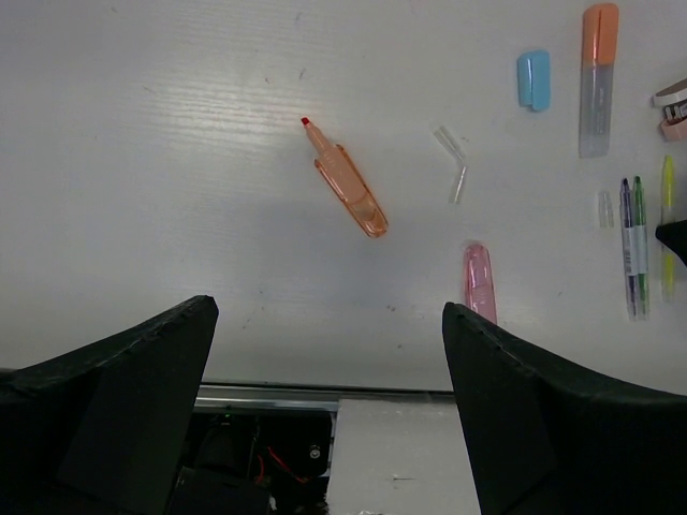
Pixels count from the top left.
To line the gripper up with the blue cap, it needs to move 6 inches to the right.
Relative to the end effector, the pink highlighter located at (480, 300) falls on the right.
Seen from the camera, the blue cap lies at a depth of 13 inches.
